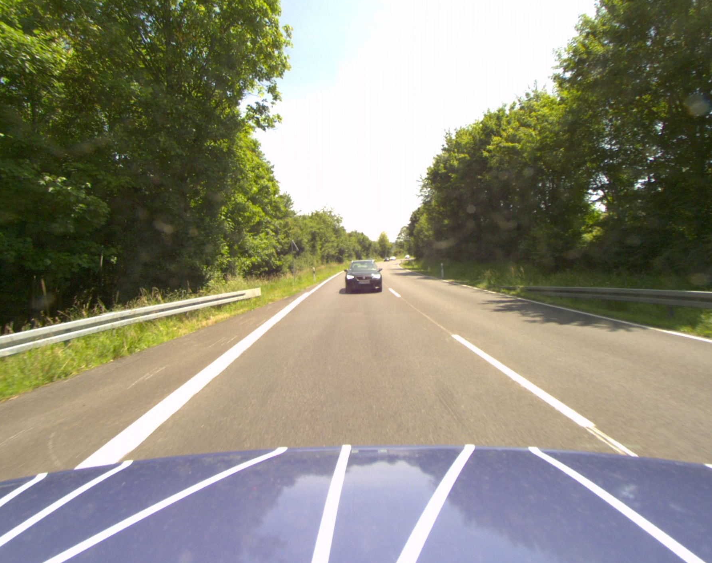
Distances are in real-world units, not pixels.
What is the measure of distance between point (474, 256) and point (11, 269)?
3124cm

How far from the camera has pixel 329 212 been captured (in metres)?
73.0

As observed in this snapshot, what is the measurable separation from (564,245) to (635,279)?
5101 mm

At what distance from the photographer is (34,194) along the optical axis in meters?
9.65

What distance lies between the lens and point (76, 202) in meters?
9.53

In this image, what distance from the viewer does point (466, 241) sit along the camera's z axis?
3696 centimetres

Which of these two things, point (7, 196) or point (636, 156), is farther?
point (636, 156)

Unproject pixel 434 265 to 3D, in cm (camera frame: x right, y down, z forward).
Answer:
(1076, -219, 5047)

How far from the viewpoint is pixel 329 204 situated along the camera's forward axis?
76810 mm

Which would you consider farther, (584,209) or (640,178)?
(584,209)

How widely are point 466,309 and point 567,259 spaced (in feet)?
33.7

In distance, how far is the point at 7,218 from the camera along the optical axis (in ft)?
30.5

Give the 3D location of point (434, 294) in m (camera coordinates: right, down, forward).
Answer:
(3.62, 0.57, 17.05)

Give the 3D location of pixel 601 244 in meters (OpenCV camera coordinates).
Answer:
(10.81, -1.67, 16.29)

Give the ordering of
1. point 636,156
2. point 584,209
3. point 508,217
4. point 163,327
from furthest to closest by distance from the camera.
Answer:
point 508,217
point 584,209
point 636,156
point 163,327

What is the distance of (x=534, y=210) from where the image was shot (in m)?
22.2

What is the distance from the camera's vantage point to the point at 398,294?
1754 cm

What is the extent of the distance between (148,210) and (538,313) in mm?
13804

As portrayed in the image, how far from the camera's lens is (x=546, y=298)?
12.8m

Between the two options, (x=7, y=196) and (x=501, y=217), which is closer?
(x=7, y=196)

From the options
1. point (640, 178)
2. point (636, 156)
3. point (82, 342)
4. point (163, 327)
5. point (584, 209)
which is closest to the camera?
point (82, 342)

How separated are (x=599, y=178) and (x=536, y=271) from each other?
6130mm

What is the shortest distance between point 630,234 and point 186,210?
1708 cm
